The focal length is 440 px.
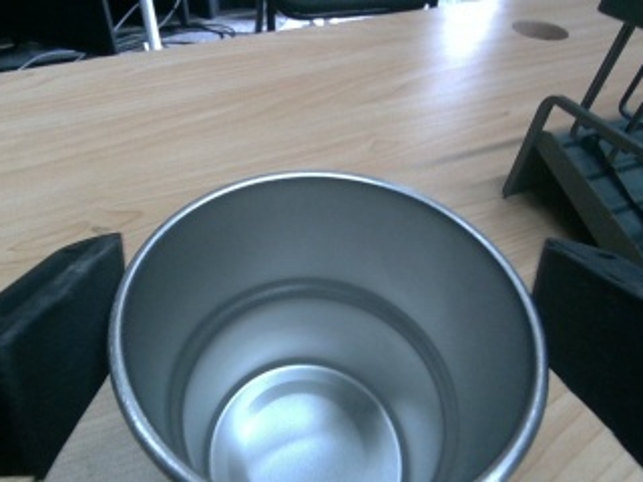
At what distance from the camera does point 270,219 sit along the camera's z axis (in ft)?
0.323

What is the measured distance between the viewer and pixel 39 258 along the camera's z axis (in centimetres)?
18.9

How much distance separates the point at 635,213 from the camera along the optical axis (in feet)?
0.643

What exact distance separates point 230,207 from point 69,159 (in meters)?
0.199

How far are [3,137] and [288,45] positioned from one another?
0.227 m

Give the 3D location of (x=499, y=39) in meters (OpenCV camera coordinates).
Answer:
(0.157, -0.180, 0.399)

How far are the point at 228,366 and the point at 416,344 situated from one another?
47 mm

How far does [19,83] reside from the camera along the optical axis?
301 millimetres

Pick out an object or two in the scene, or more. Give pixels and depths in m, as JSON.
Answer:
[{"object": "cup", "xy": [328, 332], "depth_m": 0.116}]

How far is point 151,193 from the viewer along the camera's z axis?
22.5 centimetres

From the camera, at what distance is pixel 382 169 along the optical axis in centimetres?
25.1

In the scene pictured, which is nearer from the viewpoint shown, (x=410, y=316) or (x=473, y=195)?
(x=410, y=316)

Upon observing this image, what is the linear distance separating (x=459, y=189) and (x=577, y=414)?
12.3cm

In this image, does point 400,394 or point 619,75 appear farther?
point 619,75

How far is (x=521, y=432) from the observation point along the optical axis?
64mm

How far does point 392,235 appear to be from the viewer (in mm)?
100

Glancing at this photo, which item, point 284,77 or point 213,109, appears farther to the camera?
point 284,77

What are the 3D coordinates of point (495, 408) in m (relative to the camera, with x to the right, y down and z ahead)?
(0.032, 0.031, 0.082)
